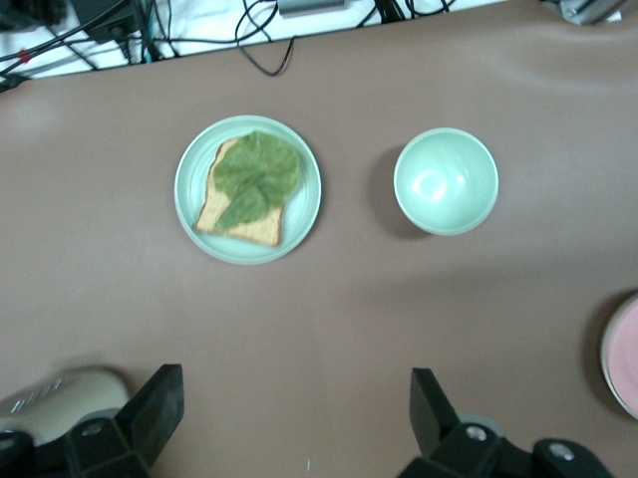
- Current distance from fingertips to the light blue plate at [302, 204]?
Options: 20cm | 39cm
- 39cm
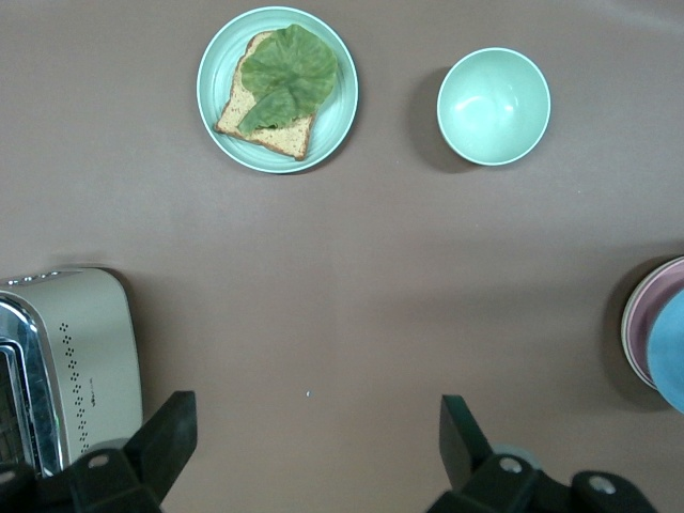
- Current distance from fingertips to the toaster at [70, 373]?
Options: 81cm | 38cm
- 38cm
